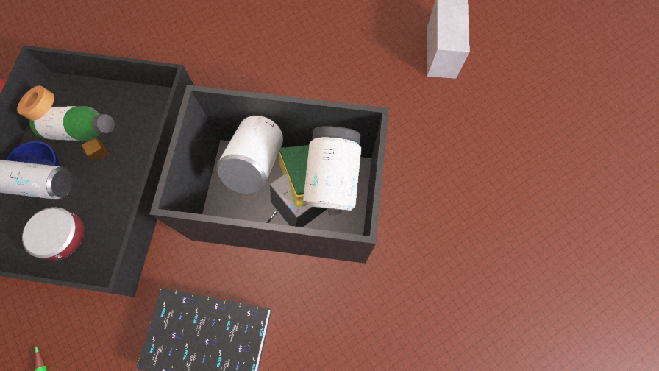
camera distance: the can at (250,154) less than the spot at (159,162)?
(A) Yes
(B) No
(A)
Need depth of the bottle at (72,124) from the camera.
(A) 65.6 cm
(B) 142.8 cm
(A)
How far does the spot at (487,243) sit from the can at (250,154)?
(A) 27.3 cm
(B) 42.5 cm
(B)
